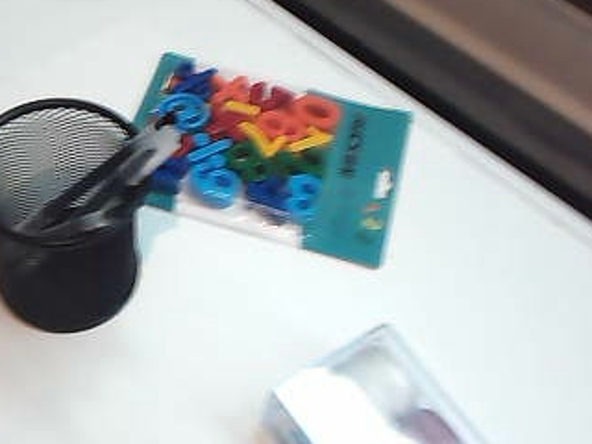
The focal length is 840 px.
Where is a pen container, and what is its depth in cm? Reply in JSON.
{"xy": [63, 282], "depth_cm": 42.1}
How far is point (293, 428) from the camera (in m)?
0.41
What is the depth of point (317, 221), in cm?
52.0
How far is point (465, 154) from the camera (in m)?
0.56
